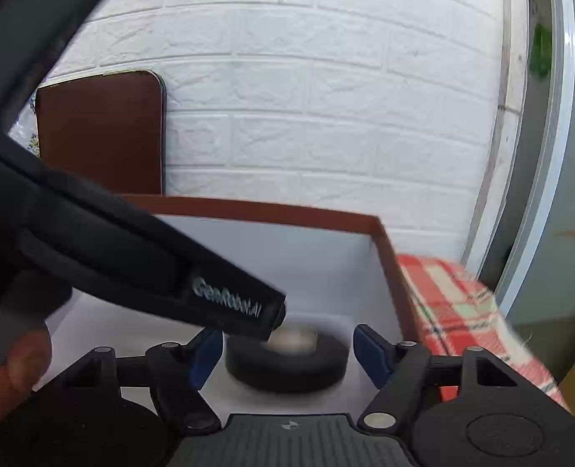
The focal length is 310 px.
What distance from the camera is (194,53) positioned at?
0.329m

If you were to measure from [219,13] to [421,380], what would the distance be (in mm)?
414

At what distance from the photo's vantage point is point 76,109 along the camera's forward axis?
0.319 m

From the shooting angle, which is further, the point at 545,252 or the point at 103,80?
the point at 545,252

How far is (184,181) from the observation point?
399 mm

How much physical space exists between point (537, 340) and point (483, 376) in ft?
2.702

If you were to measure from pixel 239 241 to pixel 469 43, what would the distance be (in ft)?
1.389

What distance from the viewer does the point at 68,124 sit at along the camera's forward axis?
0.325 m

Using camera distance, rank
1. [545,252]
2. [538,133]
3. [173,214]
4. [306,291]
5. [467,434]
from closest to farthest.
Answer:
[467,434], [173,214], [306,291], [538,133], [545,252]

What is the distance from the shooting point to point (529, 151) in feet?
1.276

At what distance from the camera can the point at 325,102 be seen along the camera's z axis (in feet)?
1.210

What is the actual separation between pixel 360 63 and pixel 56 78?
1.401 ft

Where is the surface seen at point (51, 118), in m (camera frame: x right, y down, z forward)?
(-0.329, -0.168, 0.317)

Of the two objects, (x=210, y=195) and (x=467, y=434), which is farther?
(x=210, y=195)

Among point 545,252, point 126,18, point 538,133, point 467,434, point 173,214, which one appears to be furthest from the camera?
point 545,252

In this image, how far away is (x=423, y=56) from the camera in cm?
34.1

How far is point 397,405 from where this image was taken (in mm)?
59

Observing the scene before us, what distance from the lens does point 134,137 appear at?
346mm

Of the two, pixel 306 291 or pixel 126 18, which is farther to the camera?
pixel 126 18

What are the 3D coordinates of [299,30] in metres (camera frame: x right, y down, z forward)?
(0.014, -0.254, 0.326)

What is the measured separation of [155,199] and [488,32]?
1.640 ft

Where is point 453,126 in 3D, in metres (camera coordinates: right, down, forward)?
(0.238, -0.159, 0.383)

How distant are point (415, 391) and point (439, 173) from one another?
42.0cm
